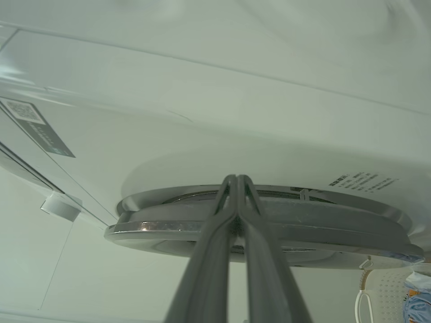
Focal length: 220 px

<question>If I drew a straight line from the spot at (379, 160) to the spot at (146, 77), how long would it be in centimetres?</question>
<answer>around 14.7 centimeters</answer>
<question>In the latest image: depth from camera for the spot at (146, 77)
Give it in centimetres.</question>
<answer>around 13.0 centimeters</answer>
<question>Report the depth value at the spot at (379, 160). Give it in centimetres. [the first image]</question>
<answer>around 12.9 centimeters</answer>
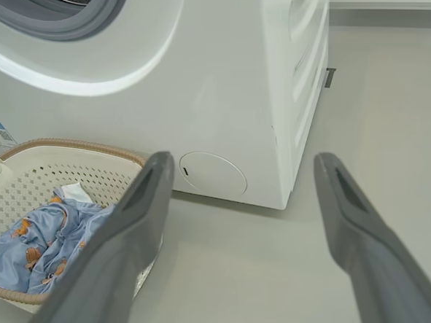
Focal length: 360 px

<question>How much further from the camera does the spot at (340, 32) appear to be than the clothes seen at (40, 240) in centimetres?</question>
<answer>around 44.4 centimeters</answer>
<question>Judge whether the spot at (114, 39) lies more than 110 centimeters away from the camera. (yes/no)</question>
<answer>no</answer>
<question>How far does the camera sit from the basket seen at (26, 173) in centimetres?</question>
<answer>around 61.1 centimeters</answer>
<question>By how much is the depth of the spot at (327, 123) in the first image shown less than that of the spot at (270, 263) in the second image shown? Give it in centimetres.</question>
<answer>39.5 centimeters</answer>
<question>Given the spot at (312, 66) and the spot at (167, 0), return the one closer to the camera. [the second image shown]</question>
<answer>the spot at (167, 0)</answer>
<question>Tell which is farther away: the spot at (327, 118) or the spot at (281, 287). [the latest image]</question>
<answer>the spot at (327, 118)</answer>
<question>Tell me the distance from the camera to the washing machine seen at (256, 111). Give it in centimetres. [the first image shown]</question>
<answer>around 12.8 centimeters</answer>
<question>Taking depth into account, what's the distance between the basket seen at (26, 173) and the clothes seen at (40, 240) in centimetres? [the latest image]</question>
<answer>around 13.0 centimeters</answer>
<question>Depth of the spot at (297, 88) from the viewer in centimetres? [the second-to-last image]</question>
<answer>around 14.0 centimeters</answer>
